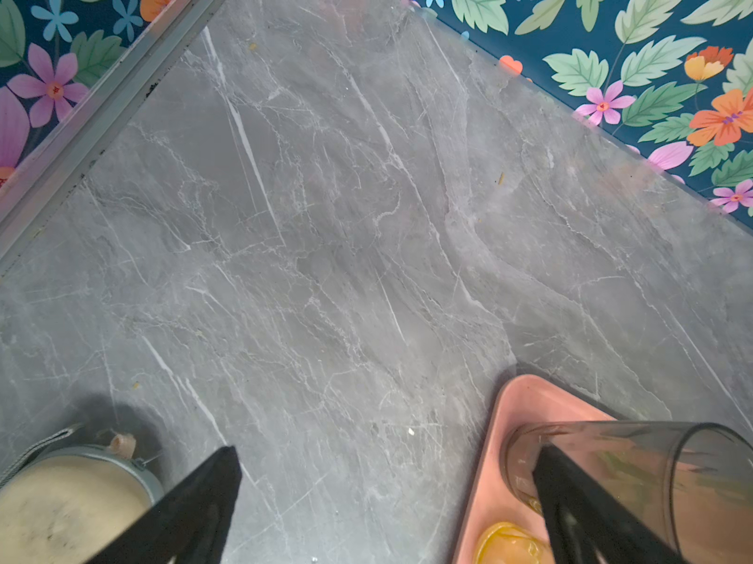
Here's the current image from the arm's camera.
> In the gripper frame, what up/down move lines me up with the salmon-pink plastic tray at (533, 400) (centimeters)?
down: 12.9 centimeters
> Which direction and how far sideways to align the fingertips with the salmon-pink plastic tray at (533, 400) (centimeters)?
right: 12.5 centimeters
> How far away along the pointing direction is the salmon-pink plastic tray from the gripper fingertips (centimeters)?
~14.8 centimeters
